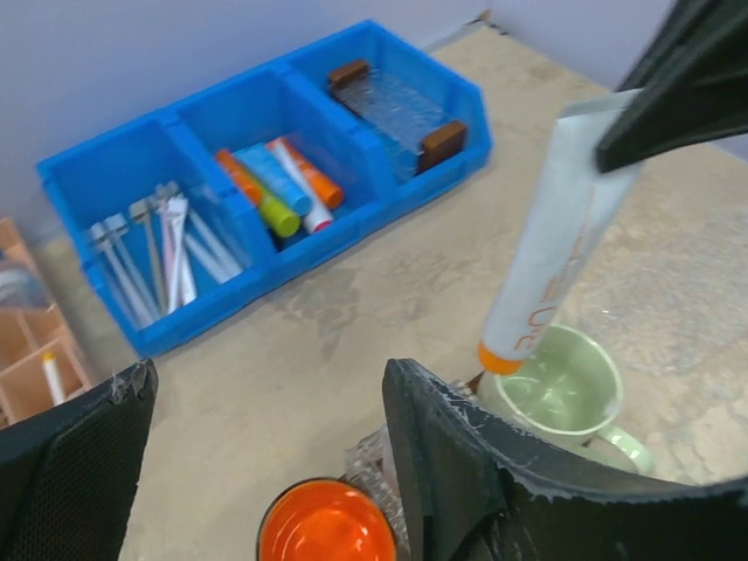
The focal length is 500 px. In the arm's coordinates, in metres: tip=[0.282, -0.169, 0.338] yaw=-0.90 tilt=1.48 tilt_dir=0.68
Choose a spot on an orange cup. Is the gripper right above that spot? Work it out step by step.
Orange cup: at (325, 525)
Where the gripper would land: (331, 556)
Gap right in the picture ≈ -0.002 m
Gap up in the picture ≈ 0.015 m
Picture right, in the arm's axes = (cos(yaw), sin(yaw)) = (cos(-0.90), sin(-0.90)) = (0.622, -0.783)
Picture up, in the arm's axes = (-sin(yaw), cos(yaw)) = (0.783, 0.622)
Move = gap right × picture right + gap up × picture up = -0.002 × (0.622, -0.783) + 0.015 × (0.783, 0.622) = (0.011, 0.011) m
Target = tip + move = (0.282, -0.169) + (0.011, 0.011) = (0.293, -0.158) m
Length of the move = √(0.011² + 0.011²) = 0.016 m
Lined up (within 0.02 m)? 0.016 < 0.02, so yes
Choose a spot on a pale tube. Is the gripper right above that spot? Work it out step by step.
Pale tube: at (579, 198)
Where the gripper would land: (331, 556)
Gap right in the picture ≈ 0.115 m
Gap up in the picture ≈ 0.077 m
Picture right, in the arm's axes = (cos(yaw), sin(yaw)) = (cos(-0.90), sin(-0.90)) = (0.622, -0.783)
Picture up, in the arm's axes = (-sin(yaw), cos(yaw)) = (0.783, 0.622)
Move = gap right × picture right + gap up × picture up = 0.115 × (0.622, -0.783) + 0.077 × (0.783, 0.622) = (0.132, -0.042) m
Target = tip + move = (0.282, -0.169) + (0.132, -0.042) = (0.414, -0.211) m
Length of the move = √(0.132² + (-0.042)²) = 0.139 m
Lined up (within 0.02 m)? 0.139 ≥ 0.02, so no
